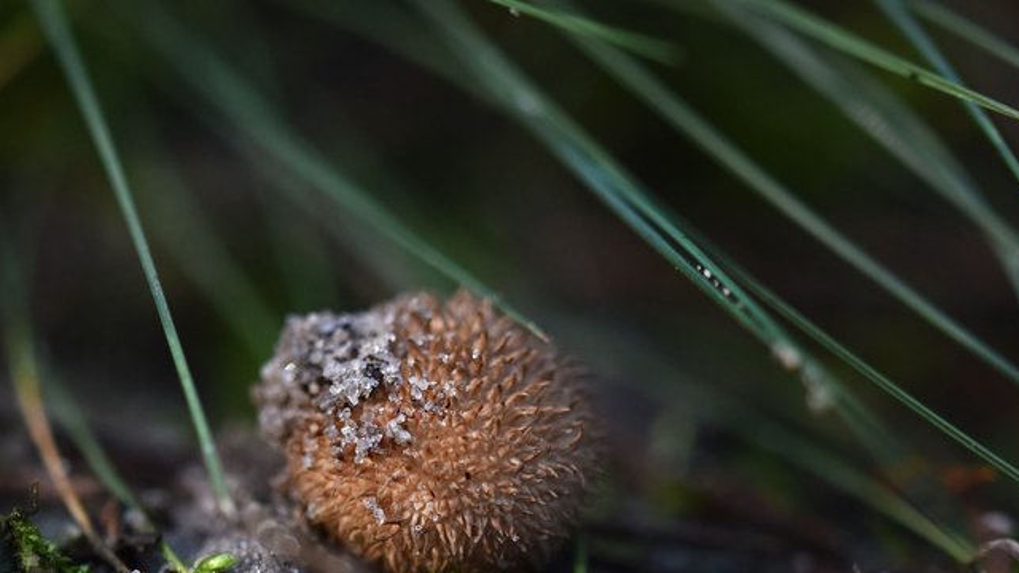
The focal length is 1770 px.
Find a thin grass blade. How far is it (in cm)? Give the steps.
Location: (301, 155)
Edges: (145, 21), (543, 336)
Size in the image = √((543 − 145)² + (336 − 21)²) = 508 px
Actual size ≈ 3.7 cm
Distance = focal length × actual size ÷ size in the image = 1770 × 3.7 ÷ 508 = 12.9 cm
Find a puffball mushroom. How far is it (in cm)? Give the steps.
Location: (429, 438)
Edges: (273, 358), (575, 511)
Size in the image = √((575 − 273)² + (511 − 358)²) = 339 px
Actual size ≈ 2.0 cm
Distance = focal length × actual size ÷ size in the image = 1770 × 2.0 ÷ 339 = 10.4 cm
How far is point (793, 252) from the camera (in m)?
0.155
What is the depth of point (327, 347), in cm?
10.7
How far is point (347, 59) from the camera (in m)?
0.159
